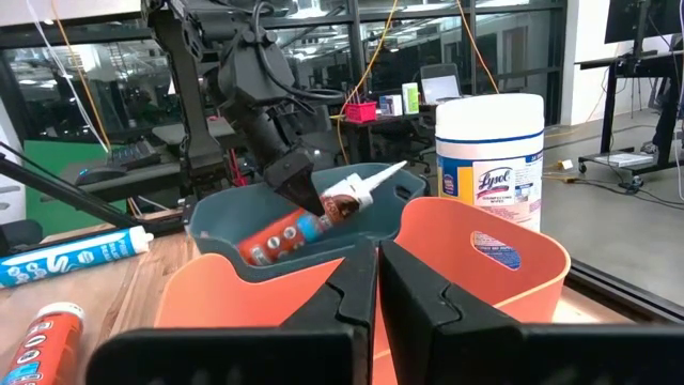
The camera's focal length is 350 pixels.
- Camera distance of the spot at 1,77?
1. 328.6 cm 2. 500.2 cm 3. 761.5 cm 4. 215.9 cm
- 1. 328.6 cm
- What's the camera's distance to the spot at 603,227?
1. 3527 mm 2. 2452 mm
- 2. 2452 mm
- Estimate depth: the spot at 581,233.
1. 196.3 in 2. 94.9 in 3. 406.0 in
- 2. 94.9 in
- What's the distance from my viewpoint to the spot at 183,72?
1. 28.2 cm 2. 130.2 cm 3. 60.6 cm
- 3. 60.6 cm
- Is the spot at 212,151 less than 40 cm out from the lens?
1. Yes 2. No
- 2. No
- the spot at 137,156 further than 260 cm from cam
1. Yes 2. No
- 2. No
